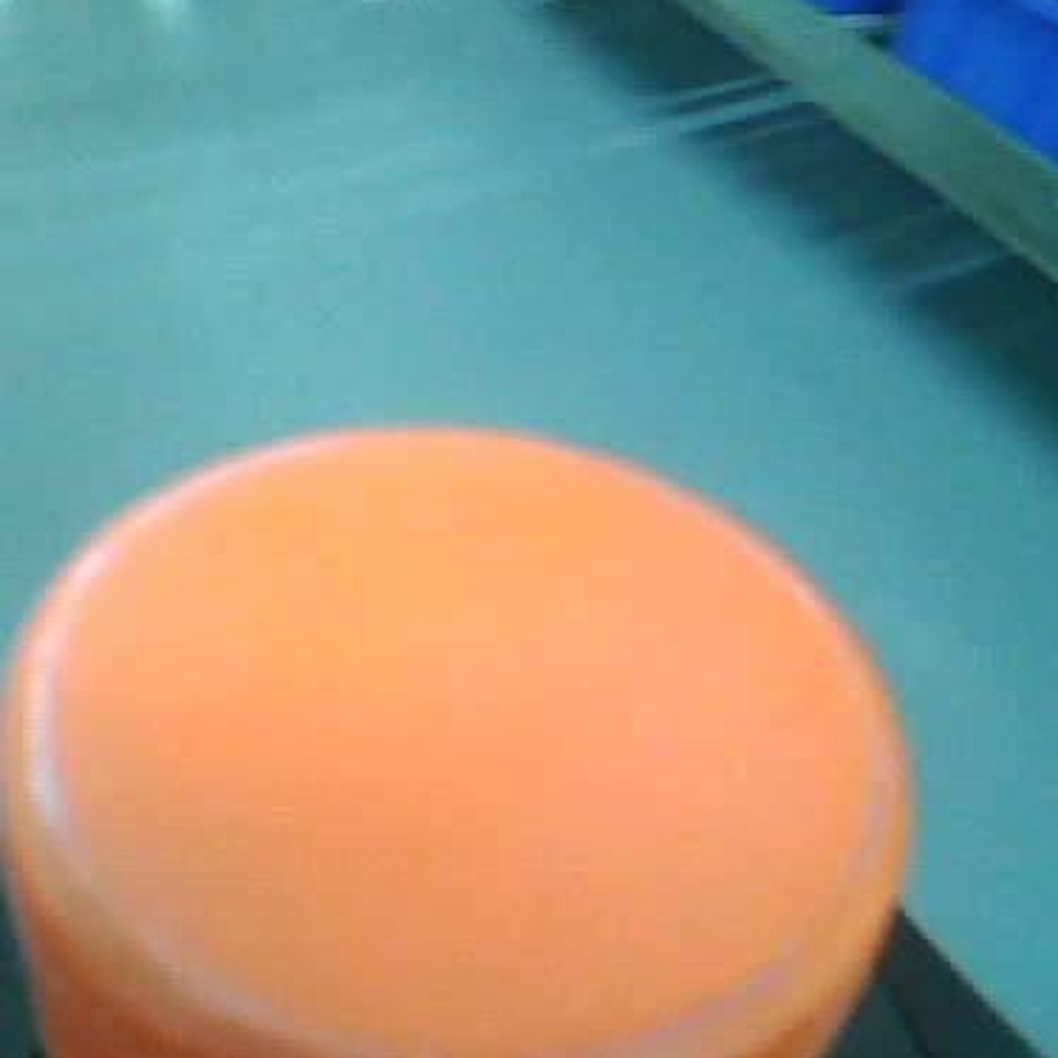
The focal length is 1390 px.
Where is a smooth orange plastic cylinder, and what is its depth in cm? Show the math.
Location: (454, 787)
Edges: (1, 841), (903, 841)
Size in pixels = 903 − 1 = 902 px
True size ≈ 4.8 cm
Distance from the camera = focal length × true size ÷ size in pixels = 1390 × 4.8 ÷ 902 = 7.4 cm
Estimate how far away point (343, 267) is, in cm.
211.0
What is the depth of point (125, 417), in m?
1.80
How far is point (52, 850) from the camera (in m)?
0.07
